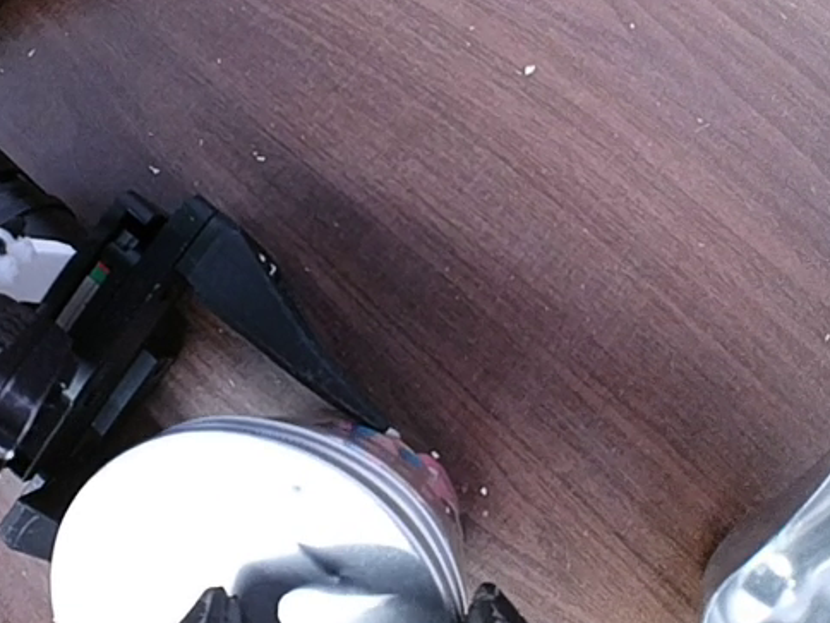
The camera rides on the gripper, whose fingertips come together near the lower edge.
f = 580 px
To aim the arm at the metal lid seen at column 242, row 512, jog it 0.8 in left and 0.5 in up.
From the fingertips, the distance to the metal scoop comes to 6.6 in.
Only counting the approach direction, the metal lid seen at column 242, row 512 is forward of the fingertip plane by 0.5 in.
